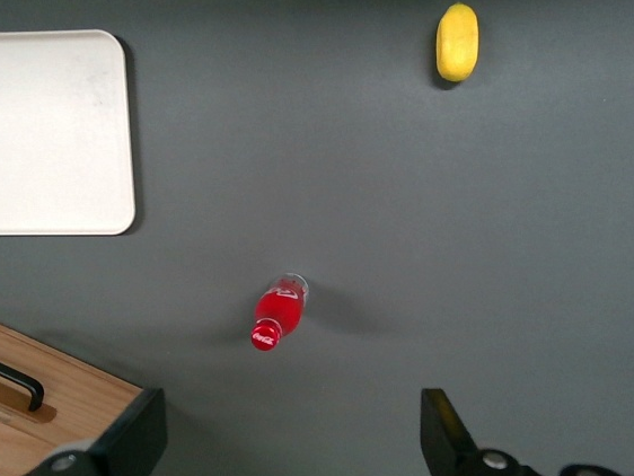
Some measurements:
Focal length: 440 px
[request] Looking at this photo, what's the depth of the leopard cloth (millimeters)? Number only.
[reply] No leopard cloth visible.
